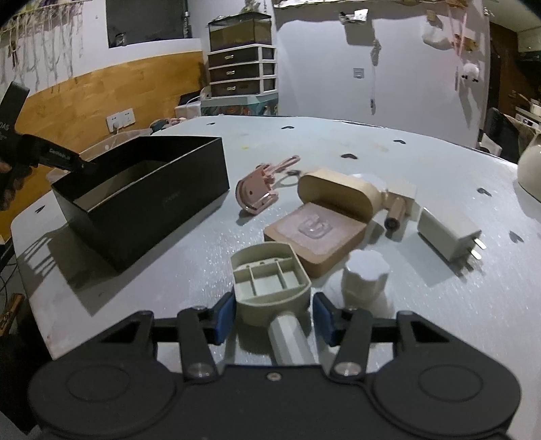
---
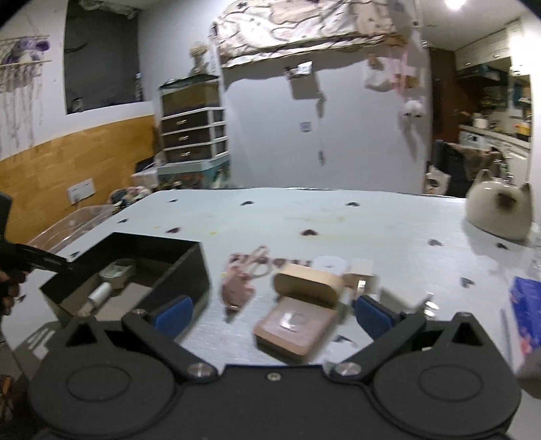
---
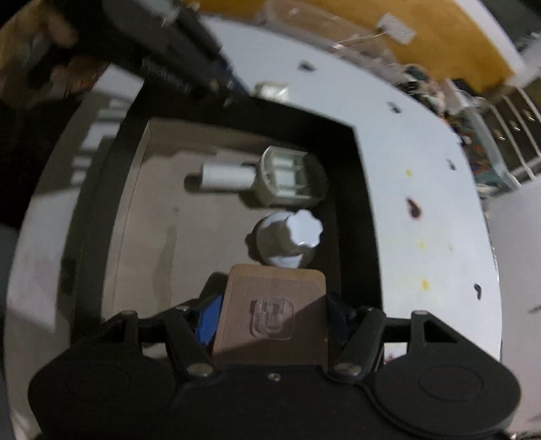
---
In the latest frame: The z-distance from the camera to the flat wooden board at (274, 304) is 13.0 centimeters.
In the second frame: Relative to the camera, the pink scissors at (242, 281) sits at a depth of 31.6 centimeters.
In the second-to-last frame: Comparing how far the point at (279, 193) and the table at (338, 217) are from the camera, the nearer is the table at (338, 217).
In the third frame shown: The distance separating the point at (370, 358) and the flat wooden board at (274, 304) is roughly 7.7 centimeters.
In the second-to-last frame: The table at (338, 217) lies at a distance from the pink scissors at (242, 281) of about 27.8 centimeters.
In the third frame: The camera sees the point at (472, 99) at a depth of 84.6 centimeters.
